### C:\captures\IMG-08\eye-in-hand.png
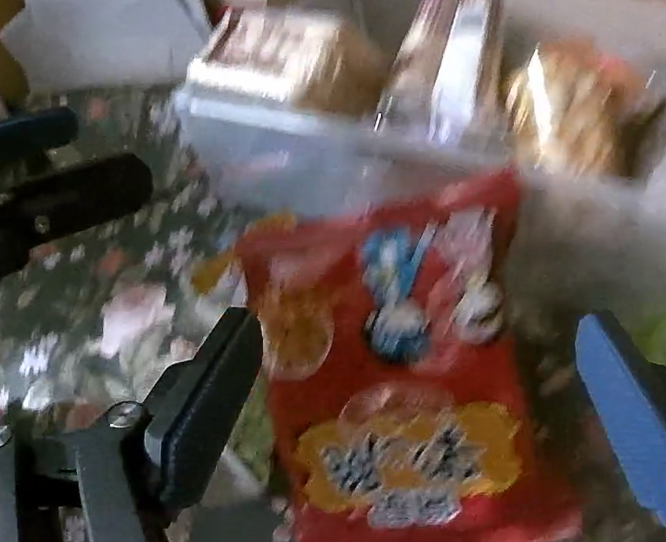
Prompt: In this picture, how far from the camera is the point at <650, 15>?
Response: The point at <650, 15> appears at a camera distance of 18.8cm.

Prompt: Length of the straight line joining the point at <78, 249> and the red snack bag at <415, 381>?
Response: The real-world distance between the point at <78, 249> and the red snack bag at <415, 381> is approximately 23.1cm.

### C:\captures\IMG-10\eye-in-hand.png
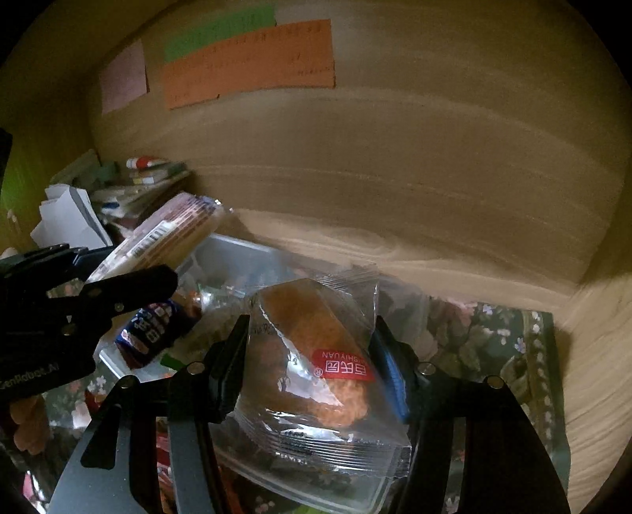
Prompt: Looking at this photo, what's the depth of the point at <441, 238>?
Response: The camera sees the point at <441, 238> at a depth of 20.7cm.

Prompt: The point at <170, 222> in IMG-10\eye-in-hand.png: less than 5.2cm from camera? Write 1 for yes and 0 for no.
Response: 0

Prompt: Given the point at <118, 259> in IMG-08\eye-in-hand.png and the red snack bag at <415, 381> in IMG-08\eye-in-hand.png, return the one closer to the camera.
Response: For the point at <118, 259> in IMG-08\eye-in-hand.png versus the red snack bag at <415, 381> in IMG-08\eye-in-hand.png, closer to the camera is the red snack bag at <415, 381> in IMG-08\eye-in-hand.png.

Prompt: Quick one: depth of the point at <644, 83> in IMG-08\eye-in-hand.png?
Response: The z-distance from the camera to the point at <644, 83> in IMG-08\eye-in-hand.png is 15.6cm.

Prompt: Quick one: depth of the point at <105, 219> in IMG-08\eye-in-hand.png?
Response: Seen from the camera, the point at <105, 219> in IMG-08\eye-in-hand.png lies at a depth of 12.9cm.

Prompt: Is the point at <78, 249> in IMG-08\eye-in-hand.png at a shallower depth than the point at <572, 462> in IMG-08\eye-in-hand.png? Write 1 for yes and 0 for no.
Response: 0

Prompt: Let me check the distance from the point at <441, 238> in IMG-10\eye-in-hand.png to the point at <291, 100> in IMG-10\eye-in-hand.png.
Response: The distance from the point at <441, 238> in IMG-10\eye-in-hand.png to the point at <291, 100> in IMG-10\eye-in-hand.png is 18.4cm.

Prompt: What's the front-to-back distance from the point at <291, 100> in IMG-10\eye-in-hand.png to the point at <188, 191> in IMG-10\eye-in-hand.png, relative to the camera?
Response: Seen from the camera, the point at <188, 191> in IMG-10\eye-in-hand.png lies further off than the point at <291, 100> in IMG-10\eye-in-hand.png by about 11.0cm.

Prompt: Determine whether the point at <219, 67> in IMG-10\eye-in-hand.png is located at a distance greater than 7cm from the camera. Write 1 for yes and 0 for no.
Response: 1

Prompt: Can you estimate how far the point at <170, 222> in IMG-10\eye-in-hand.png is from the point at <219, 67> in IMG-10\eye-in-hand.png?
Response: Taking depth into account, the point at <219, 67> in IMG-10\eye-in-hand.png and the point at <170, 222> in IMG-10\eye-in-hand.png are 17.0cm apart.

